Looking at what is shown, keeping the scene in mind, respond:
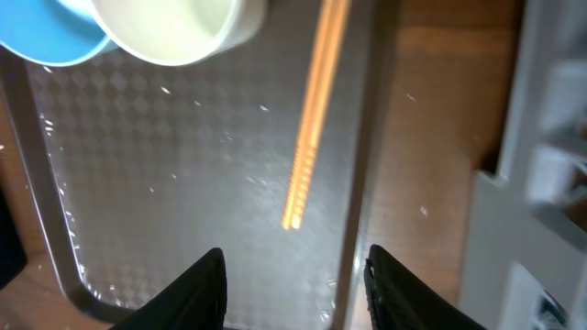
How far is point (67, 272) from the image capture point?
0.32 metres

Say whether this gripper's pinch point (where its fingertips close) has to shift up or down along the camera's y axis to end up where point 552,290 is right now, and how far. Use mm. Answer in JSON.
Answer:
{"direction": "down", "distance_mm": 27}

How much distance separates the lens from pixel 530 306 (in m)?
0.17

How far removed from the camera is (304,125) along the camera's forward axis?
222 millimetres

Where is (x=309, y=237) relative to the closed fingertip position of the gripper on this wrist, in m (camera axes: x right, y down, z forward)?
(0.016, 0.029, 0.160)

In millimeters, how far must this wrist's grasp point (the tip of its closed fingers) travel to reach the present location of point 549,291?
142

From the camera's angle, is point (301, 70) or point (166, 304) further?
point (301, 70)

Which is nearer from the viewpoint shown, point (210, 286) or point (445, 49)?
point (210, 286)

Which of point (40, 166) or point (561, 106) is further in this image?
point (40, 166)

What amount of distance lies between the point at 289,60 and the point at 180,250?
0.20 meters

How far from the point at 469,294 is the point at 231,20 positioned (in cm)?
26.2

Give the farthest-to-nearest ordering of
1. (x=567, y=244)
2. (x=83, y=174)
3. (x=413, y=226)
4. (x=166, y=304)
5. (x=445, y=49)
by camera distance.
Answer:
(x=83, y=174) → (x=413, y=226) → (x=445, y=49) → (x=567, y=244) → (x=166, y=304)

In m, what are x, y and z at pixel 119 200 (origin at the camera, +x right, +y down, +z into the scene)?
(-0.159, 0.034, 0.275)

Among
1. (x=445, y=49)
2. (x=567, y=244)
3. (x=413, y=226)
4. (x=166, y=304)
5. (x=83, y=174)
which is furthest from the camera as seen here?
(x=83, y=174)

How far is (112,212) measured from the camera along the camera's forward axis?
0.28 metres

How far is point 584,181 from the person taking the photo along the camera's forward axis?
0.642 ft

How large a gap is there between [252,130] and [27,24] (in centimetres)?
16.4

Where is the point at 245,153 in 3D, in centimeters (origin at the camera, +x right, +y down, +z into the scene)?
(-3.6, -0.8, 23.8)

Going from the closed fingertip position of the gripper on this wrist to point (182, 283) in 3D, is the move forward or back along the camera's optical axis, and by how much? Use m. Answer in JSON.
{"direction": "back", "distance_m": 0.026}

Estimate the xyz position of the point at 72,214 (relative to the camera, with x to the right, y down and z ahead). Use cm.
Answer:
(-21.5, 5.1, 29.1)

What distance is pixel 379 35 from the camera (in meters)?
0.20

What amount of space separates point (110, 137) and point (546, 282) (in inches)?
12.36

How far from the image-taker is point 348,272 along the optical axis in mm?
261

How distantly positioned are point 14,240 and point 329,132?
1.139ft

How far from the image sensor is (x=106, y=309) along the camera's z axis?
12.93 inches

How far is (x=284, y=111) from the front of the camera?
22.1 centimetres

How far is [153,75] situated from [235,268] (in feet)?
0.60
